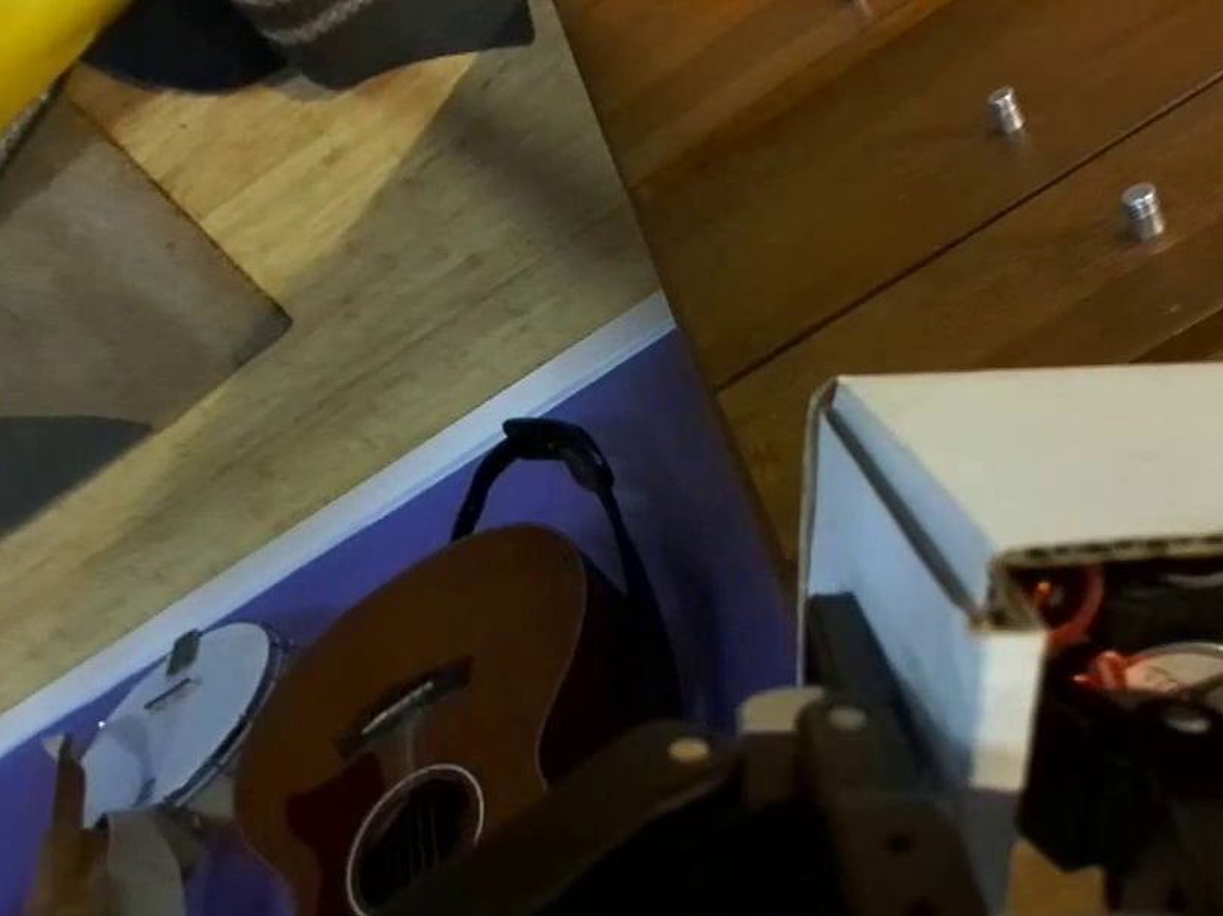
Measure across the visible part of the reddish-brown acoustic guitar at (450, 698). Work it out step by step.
Actual size ≈ 34.3 cm
Endpoints: (249, 841), (612, 585)
Size in the image = sqrt((612 - 249)^2 + (841 - 585)^2) = 444 px
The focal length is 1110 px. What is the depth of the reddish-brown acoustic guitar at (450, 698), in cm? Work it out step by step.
Depth = focal length * actual size / size in the image = 1110 * 34.3 / 444 = 85.8 cm
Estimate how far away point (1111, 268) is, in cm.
42.6
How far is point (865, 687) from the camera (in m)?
0.140
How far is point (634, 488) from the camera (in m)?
1.234
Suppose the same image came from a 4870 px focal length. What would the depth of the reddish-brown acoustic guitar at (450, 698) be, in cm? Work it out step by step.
Depth = focal length * actual size / size in the image = 4870 * 34.3 / 444 = 376.2 cm
